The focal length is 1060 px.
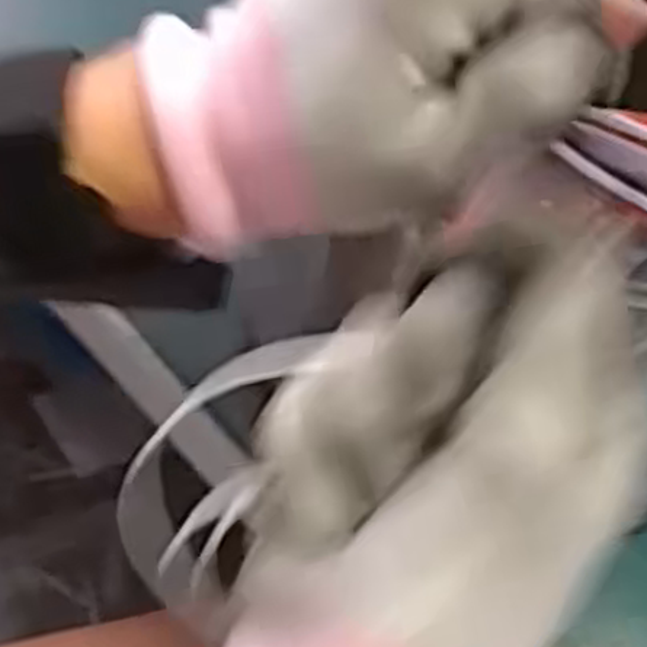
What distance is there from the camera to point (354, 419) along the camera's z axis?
211mm

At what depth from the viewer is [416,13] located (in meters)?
0.233

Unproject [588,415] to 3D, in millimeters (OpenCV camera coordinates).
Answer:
(48, 17, 189)

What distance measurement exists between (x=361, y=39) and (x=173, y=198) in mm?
64

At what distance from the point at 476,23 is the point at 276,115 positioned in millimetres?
52

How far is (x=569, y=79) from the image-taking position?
0.231 meters

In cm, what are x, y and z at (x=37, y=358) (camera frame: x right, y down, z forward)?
(-29.7, 4.2, 116.3)

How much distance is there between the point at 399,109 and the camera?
0.806 ft

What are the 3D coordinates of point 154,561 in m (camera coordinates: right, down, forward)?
(-0.039, 0.056, 0.250)

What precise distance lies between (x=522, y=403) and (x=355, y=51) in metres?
0.098

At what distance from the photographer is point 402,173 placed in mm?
253

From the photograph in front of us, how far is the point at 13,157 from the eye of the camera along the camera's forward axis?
0.270m

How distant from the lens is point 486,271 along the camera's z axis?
0.208 m

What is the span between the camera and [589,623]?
14.50 inches

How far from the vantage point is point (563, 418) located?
0.184 metres
